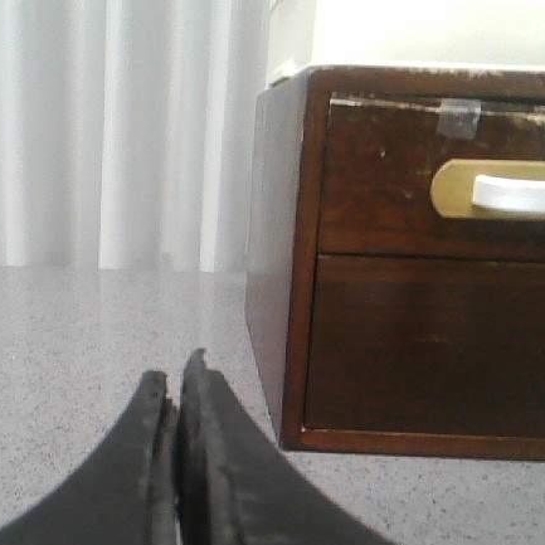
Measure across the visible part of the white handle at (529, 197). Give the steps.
Actual size ≈ 1.5 cm
Opposite edges: (528, 213), (531, 180)
Apparent size = √((531 - 528)² + (213 - 180)²) = 33 px
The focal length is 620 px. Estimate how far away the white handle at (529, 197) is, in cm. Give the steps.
Depth = focal length × actual size / apparent size = 620 × 1.5 / 33 = 28.2 cm
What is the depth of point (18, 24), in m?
0.724
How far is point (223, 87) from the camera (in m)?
0.741
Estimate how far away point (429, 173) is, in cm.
32.0
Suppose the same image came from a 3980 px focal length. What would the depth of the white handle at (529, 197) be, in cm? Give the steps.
Depth = focal length × actual size / apparent size = 3980 × 1.5 / 33 = 180.9 cm
